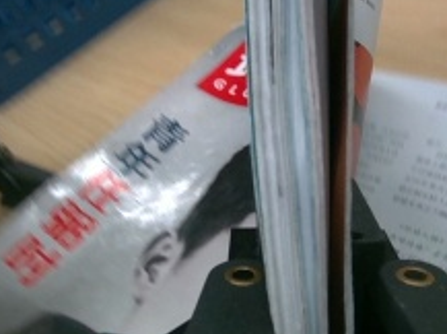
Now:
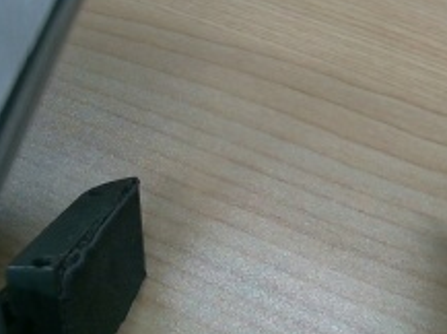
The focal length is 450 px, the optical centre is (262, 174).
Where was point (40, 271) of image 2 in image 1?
on the gripper
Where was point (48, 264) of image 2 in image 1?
on the gripper
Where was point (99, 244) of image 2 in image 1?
on the gripper
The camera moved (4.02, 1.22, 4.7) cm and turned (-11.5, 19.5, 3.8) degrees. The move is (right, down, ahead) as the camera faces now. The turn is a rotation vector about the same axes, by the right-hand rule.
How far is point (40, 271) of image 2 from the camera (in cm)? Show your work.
Same point in image 1: it moves with the camera, so can't triangulate
Depth ≈ 5.9 cm
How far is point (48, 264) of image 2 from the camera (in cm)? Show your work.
Same point in image 1: it moves with the camera, so can't triangulate
Depth ≈ 6.1 cm
